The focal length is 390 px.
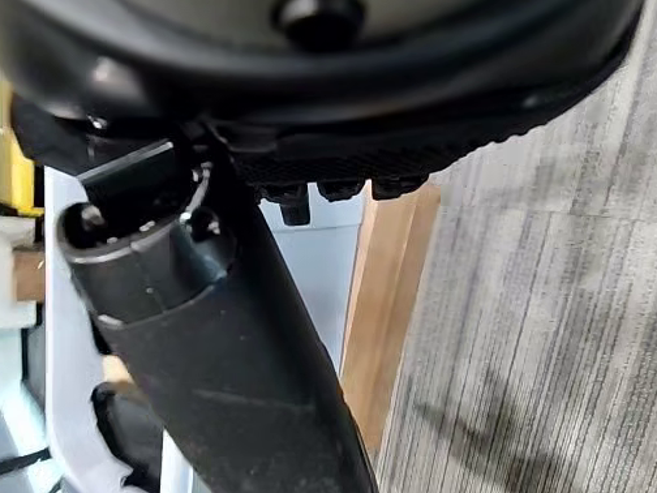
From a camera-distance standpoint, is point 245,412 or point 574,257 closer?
point 245,412

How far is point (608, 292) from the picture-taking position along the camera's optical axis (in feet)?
1.82

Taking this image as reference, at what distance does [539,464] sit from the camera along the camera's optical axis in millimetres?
581

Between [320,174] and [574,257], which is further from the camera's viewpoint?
[574,257]

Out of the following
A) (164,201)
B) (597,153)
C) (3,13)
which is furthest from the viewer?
(597,153)

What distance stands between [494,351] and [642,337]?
0.18 metres

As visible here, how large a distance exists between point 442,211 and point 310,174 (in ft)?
2.05

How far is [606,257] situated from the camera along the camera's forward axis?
0.56 metres

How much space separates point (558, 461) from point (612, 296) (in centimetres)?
24.4

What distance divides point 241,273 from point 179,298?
11mm

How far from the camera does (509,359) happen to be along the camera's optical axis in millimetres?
610

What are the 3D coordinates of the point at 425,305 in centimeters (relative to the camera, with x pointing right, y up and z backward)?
(16.3, -10.2, -67.8)

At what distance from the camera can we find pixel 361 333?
55.9cm

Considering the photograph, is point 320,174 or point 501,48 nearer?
point 501,48

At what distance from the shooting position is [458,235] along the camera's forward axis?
0.66 metres

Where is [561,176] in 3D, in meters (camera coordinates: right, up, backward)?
(0.319, 0.094, -0.588)

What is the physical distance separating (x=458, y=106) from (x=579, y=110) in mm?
632

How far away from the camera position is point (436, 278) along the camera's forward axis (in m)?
0.67

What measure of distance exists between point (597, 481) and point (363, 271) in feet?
1.42

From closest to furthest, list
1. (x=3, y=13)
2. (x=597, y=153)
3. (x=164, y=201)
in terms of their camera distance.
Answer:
(x=3, y=13)
(x=164, y=201)
(x=597, y=153)

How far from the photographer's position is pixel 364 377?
601 millimetres

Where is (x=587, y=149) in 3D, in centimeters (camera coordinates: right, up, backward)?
(34.3, 12.7, -57.4)

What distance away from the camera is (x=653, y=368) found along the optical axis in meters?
0.52
